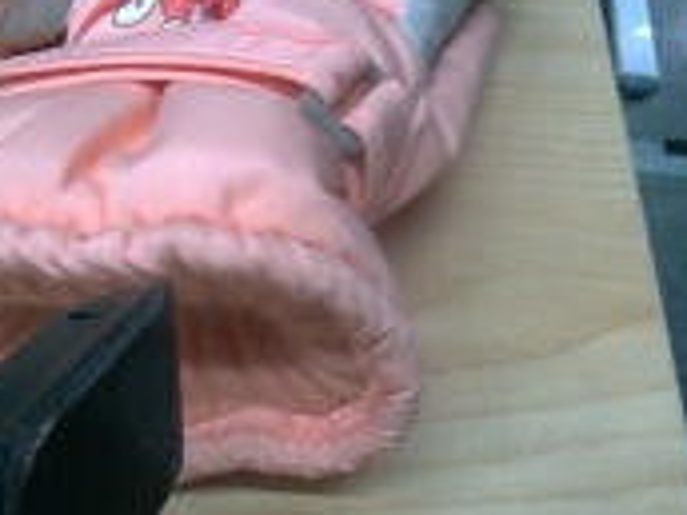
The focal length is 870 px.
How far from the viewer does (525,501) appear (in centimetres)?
14.0

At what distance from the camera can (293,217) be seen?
115 mm

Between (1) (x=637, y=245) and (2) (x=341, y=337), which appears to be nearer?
(2) (x=341, y=337)

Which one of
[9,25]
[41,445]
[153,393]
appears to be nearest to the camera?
[41,445]

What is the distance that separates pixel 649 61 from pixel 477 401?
1.329m

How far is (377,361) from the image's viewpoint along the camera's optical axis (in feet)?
0.390

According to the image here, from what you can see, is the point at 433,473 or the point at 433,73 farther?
the point at 433,73

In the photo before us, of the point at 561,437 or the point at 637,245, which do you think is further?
the point at 637,245

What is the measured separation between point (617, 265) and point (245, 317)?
0.301ft

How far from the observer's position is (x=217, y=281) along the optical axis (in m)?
0.114

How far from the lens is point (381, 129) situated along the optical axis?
143mm

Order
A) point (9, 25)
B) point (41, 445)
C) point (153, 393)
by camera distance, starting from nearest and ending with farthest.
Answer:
point (41, 445), point (153, 393), point (9, 25)

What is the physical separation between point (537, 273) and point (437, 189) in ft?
0.116

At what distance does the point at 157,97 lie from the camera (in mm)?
142

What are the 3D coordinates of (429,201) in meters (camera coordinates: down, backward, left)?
(-0.013, -0.201, -0.020)

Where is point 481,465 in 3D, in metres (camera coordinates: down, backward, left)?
(0.036, -0.146, -0.024)

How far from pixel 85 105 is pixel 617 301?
10.7 centimetres

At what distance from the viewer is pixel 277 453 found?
13.1cm

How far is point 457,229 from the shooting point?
0.193m

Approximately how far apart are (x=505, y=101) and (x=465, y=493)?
0.124m

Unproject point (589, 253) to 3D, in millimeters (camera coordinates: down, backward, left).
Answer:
(-1, -186, -54)

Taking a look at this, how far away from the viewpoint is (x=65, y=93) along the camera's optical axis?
0.142 meters
